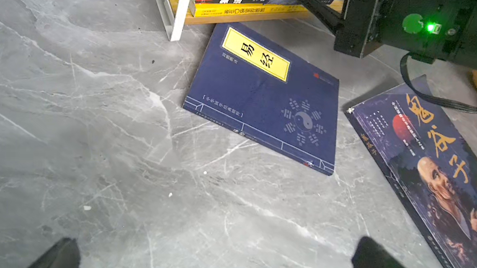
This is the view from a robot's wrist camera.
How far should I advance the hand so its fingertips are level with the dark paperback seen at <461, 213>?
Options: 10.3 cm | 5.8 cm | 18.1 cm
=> 18.1 cm
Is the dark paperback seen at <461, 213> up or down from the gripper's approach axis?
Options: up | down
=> down
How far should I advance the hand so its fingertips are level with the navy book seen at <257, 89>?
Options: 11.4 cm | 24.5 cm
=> 24.5 cm
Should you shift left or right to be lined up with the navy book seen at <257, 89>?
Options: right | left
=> right
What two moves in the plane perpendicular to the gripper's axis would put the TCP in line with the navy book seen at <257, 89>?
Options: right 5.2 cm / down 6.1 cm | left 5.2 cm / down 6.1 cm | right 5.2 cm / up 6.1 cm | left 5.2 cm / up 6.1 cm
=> right 5.2 cm / down 6.1 cm
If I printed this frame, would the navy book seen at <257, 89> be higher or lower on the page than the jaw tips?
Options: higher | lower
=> higher
